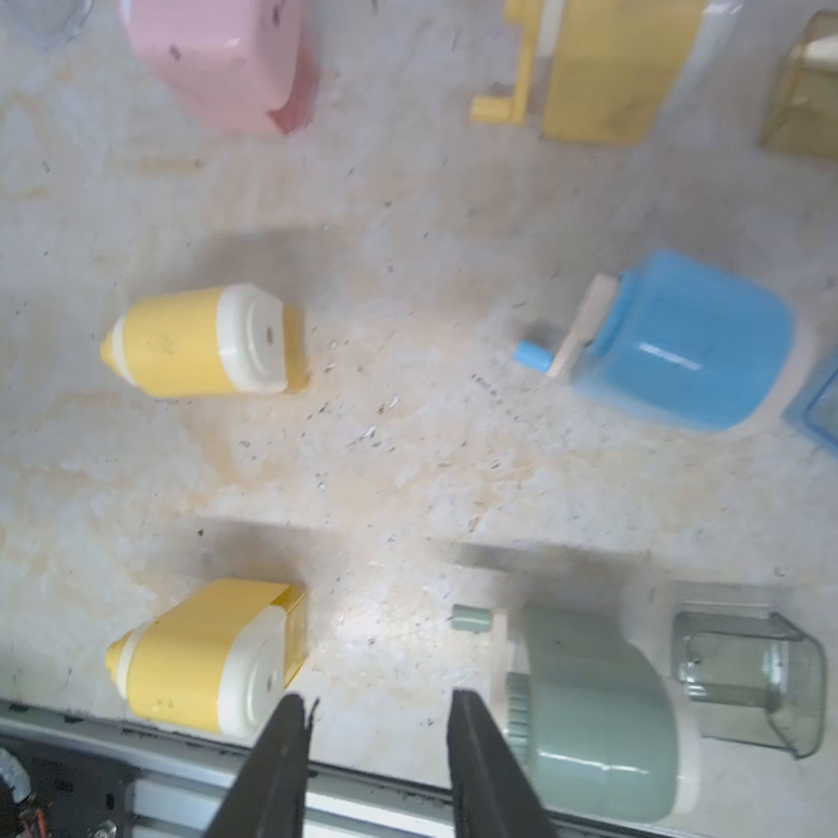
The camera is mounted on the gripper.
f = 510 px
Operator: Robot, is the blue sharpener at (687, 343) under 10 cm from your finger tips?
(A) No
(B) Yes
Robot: (A)
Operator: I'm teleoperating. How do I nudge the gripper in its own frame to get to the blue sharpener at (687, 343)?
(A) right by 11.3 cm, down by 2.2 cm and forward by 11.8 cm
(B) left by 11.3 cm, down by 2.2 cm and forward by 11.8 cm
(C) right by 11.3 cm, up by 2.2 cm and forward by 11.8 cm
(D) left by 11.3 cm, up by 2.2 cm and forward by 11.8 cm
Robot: (C)
